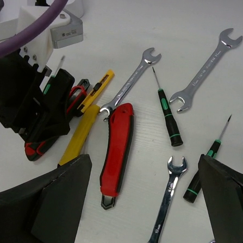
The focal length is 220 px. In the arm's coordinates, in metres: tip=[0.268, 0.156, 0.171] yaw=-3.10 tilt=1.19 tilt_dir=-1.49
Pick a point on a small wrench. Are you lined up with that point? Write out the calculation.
Small wrench: at (164, 209)
Going straight down, the gripper lands at: (159, 182)
Error right in the image ≈ 0.006 m
Error up in the image ≈ -0.036 m
Image right, in the arm's axes = (cos(yaw), sin(yaw)) = (cos(-3.10), sin(-3.10)) = (-0.999, -0.042)
Image up, in the arm's axes = (-sin(yaw), cos(yaw)) = (0.042, -0.999)
Move = error right * image right + error up * image up = 0.006 * (-0.999, -0.042) + (-0.036) * (0.042, -0.999) = (-0.008, 0.036) m
Goal = tip + move = (0.268, 0.156) + (-0.008, 0.036) = (0.260, 0.192) m
Distance to move = sqrt((-0.008)^2 + 0.036^2) = 0.037 m
Lined up (within 0.02 m)? 0.037 >= 0.02, so no
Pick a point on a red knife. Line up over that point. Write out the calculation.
Red knife: at (118, 149)
Going straight down, the gripper lands at: (159, 182)
Error right in the image ≈ -0.056 m
Error up in the image ≈ 0.045 m
Image right, in the arm's axes = (cos(yaw), sin(yaw)) = (cos(-3.10), sin(-3.10)) = (-0.999, -0.042)
Image up, in the arm's axes = (-sin(yaw), cos(yaw)) = (0.042, -0.999)
Move = error right * image right + error up * image up = -0.056 * (-0.999, -0.042) + 0.045 * (0.042, -0.999) = (0.058, -0.043) m
Goal = tip + move = (0.268, 0.156) + (0.058, -0.043) = (0.326, 0.113) m
Distance to move = sqrt(0.058^2 + (-0.043)^2) = 0.072 m
Lined up to begin with (within 0.02 m)? 0.072 >= 0.02, so no
